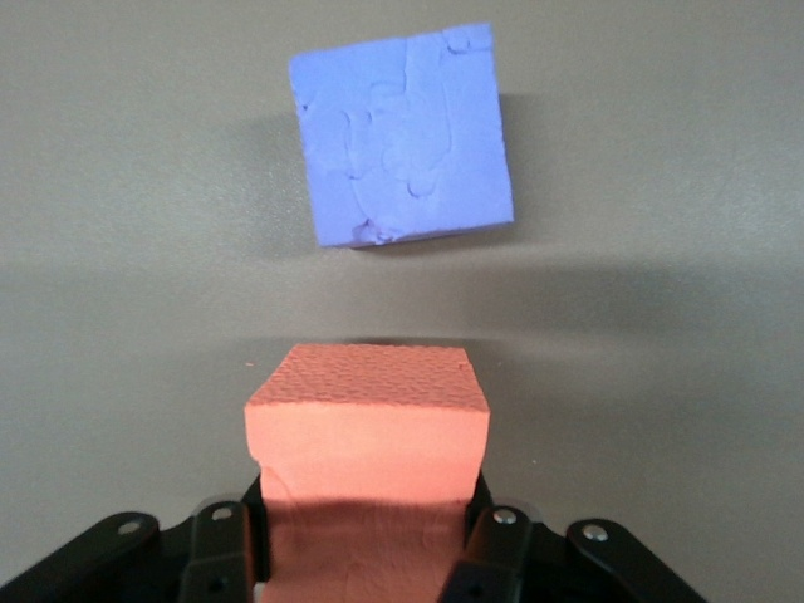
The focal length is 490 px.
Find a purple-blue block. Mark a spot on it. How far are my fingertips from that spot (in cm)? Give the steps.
Where the fingertips would meet: at (375, 491), depth: about 16.4 cm
Purple-blue block: at (400, 122), depth: about 14.6 cm
Forward = object depth - fingertip depth = 14.6 - 16.4 = -1.8 cm
Right of the fingertips: about 0.9 cm
Down from the fingertips: about -11.8 cm
Distance = sqrt(forward^2 + right^2 + down^2) = sqrt((-1.8)^2 + 0.9^2 + (-11.8)^2) = 12.0 cm
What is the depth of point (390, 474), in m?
0.127
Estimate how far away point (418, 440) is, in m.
0.124
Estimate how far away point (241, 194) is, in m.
0.208
